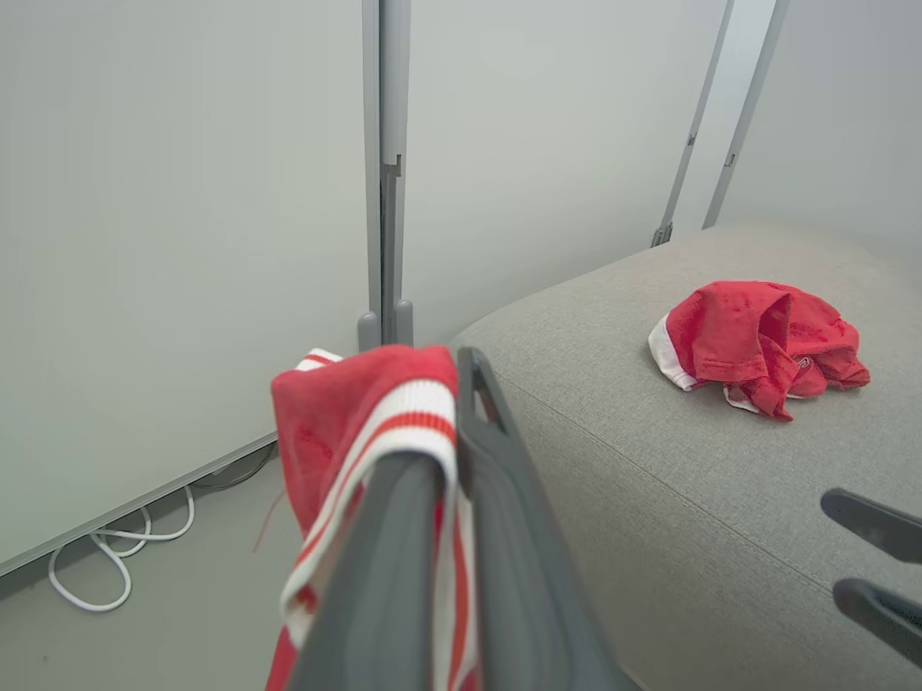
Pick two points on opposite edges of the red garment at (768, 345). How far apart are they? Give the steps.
Real size ≈ 20.8 cm
Edge pixels: (680, 304), (857, 386)
Apparent size = sqrt((857 - 680)^2 + (386 - 304)^2) = 195 px
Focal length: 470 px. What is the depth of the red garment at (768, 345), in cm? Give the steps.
Distance = focal length * real size / apparent size = 470 * 20.8 / 195 = 50.1 cm
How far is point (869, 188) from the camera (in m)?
1.125
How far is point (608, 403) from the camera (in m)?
0.479
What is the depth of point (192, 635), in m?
0.583
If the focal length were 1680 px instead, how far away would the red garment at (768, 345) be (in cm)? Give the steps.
Distance = focal length * real size / apparent size = 1680 * 20.8 / 195 = 179.2 cm
